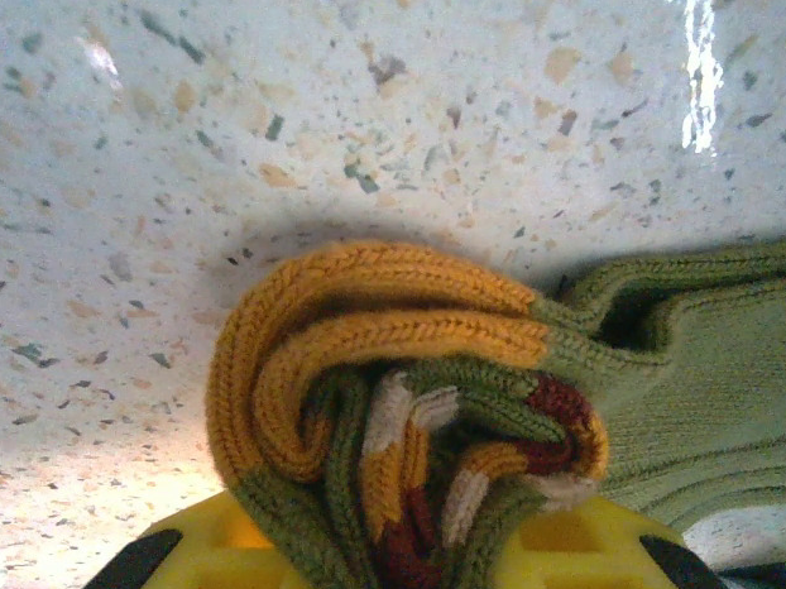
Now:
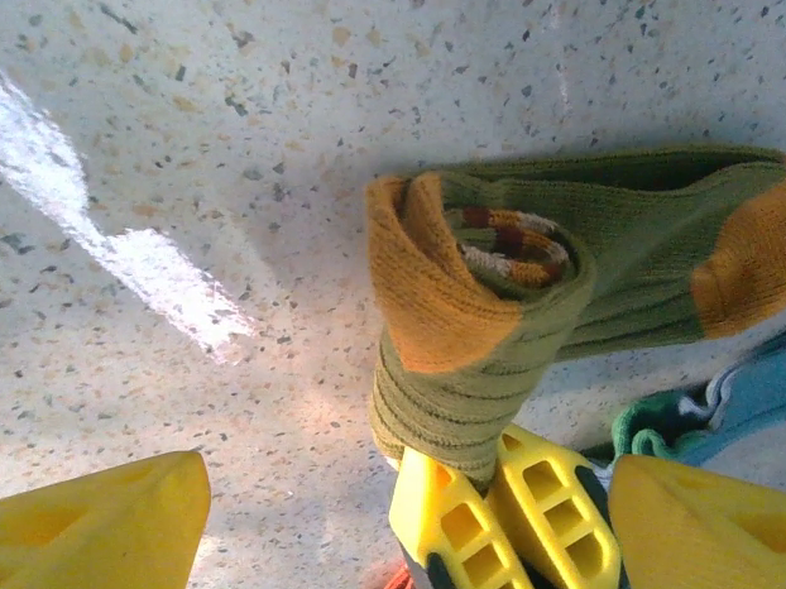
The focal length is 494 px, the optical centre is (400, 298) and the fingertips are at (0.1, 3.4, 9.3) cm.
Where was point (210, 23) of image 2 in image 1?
[332, 43]
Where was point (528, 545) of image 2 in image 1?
out of view
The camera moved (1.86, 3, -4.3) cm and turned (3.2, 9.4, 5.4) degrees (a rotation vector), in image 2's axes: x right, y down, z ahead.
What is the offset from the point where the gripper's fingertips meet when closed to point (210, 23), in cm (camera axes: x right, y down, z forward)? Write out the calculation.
Match in image 1: (332, 43)
Lens distortion: small
Without the rotation = (332, 43) rotated by (-3.2, -9.4, -5.4) degrees = (227, 79)
Shift in y = 79 - 23 = 56 px
Pixels from centre = 79 - 298 = -219 px
Depth = (focal length * move down - pixels from centre * move ahead) / shift = (494 * 3 - (-219) * (-4.3)) / 56 = (1482 - 941.7) / 56 = 540.3 / 56 = 9.6 cm
Right of the camera = (x - centre x) * depth / focal length = (210 - 400) * 9.6 / 494 = -3.7 cm
Down from the camera = (y - centre y) * depth / focal length = (23 - 298) * 9.6 / 494 = -5.3 cm
Offset = (right, down, depth) - fingertips = (-3.7, -5.3, 9.6) - (0.1, 3.4, 9.3) = (-3.8, -8.7, 0.3) cm
Would the fingertips close on that exact spot? no
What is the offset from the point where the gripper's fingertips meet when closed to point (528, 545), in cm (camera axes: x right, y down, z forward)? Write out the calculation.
Match in image 1: out of view, so can't triangulate
Depth by eye: about 14.8 cm
Right of the camera = (x - centre x) * depth / focal length = (528 - 400) * 14.8 / 494 = 3.8 cm
Down from the camera = (y - centre y) * depth / focal length = (545 - 298) * 14.8 / 494 = 7.4 cm
Offset = (right, down, depth) - fingertips = (3.8, 7.4, 14.8) - (0.1, 3.4, 9.3) = (3.7, 4.0, 5.5) cm
Would the fingertips close on that exact spot? no
